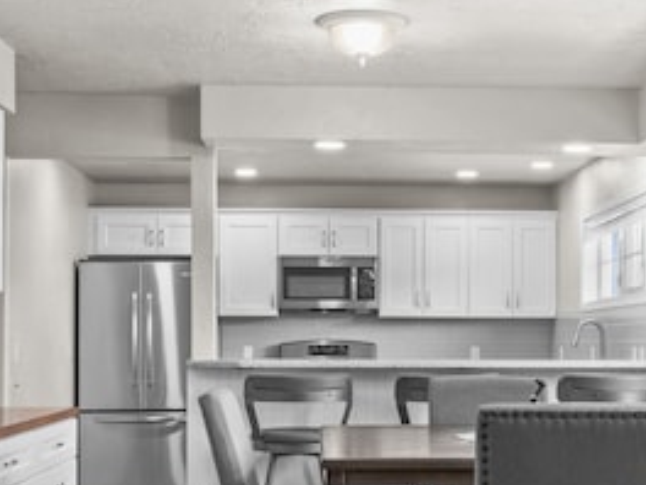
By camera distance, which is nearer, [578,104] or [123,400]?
[578,104]

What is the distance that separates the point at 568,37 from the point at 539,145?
1016mm

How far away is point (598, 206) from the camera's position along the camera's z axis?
7.41 m

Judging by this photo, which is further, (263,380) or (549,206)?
(549,206)

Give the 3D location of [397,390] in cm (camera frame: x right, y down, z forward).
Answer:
(32, 64, 502)

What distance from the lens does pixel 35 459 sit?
4053 mm

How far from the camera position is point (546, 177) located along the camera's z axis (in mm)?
8502

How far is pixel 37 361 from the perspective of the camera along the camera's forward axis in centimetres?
725

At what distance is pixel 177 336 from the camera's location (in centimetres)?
788

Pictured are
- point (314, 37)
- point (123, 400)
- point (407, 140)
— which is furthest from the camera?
point (123, 400)

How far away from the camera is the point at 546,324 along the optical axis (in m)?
8.76

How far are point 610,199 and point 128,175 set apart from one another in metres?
3.33

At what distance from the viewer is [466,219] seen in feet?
28.1

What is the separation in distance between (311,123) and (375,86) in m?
0.34

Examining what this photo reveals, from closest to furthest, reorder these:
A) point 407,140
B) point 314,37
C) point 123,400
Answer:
point 314,37 < point 407,140 < point 123,400

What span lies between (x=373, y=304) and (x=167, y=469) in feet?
6.18

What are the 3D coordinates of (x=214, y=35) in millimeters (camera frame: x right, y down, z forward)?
(-421, -803, 4688)

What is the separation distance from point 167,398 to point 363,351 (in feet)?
5.34

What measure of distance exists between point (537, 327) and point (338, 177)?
1.86 meters

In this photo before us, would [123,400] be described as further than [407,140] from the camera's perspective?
Yes

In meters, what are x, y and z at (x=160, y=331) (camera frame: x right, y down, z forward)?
(-1.08, 0.60, 7.85)

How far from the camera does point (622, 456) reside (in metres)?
2.44

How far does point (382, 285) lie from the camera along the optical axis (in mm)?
8533
